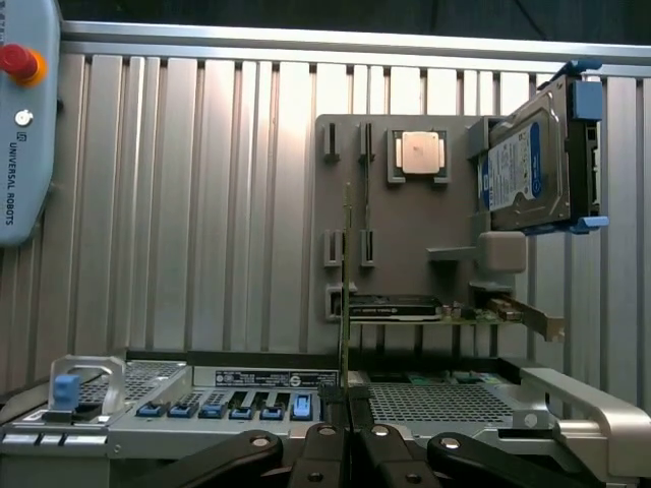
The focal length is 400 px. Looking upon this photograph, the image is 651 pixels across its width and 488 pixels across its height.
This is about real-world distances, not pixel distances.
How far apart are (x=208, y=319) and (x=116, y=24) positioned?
12.91 inches

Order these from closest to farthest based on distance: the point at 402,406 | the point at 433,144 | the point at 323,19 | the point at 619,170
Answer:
1. the point at 402,406
2. the point at 433,144
3. the point at 619,170
4. the point at 323,19

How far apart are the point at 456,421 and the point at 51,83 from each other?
0.47 m

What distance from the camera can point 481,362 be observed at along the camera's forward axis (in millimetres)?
401

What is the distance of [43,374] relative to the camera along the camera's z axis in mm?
399

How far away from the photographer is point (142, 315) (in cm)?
40.9

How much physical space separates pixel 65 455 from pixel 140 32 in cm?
40.2

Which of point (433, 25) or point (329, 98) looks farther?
point (433, 25)

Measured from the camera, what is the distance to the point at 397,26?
4.293 ft

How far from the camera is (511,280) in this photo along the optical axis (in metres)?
0.42

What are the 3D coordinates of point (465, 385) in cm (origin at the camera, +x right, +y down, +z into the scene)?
(12.6, 12.3, 35.6)

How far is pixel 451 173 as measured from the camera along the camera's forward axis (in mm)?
416

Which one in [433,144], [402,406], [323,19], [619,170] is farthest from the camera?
[323,19]

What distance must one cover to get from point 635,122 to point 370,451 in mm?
509

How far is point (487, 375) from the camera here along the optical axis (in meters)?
0.39

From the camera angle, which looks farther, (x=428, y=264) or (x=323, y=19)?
(x=323, y=19)

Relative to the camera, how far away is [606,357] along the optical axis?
0.42 m

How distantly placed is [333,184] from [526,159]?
0.18 metres

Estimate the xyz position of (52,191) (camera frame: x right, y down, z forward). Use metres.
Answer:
(-0.283, -0.059, 0.412)

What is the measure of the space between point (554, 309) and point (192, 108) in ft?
1.44

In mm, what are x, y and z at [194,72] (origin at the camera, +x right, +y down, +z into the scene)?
(-138, -187, 423)

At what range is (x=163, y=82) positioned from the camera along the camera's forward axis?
1.394 ft

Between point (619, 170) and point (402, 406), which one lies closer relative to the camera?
point (402, 406)
